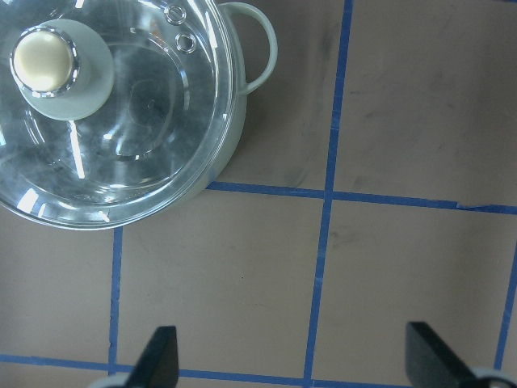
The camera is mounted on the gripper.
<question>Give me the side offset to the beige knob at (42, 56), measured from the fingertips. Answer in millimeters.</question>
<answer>left: 148 mm</answer>
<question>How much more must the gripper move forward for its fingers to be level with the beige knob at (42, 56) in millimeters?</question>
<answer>around 85 mm</answer>
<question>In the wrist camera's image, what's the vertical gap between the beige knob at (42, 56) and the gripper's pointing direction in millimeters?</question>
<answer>up: 137 mm</answer>
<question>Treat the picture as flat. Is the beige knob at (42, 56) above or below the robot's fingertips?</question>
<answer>above</answer>
